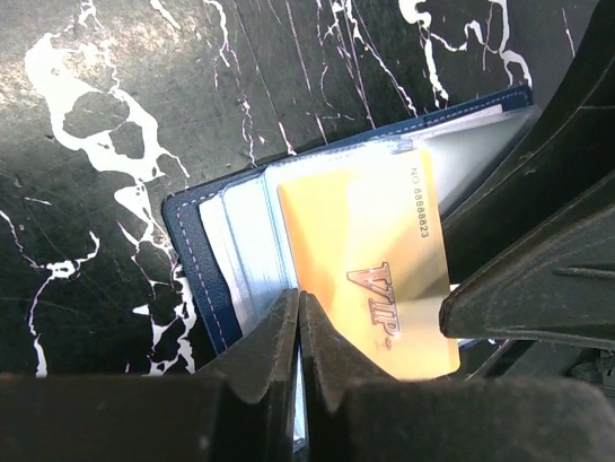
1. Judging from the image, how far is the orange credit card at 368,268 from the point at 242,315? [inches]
About 1.8 in, straight-line.
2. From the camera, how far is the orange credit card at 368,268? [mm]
Estimated at 154 mm.
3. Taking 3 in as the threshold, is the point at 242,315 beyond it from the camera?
Yes
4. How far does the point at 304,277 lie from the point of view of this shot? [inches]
About 5.9 in.
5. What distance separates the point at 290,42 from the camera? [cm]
14.9 cm or so.
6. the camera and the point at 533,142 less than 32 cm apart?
Yes
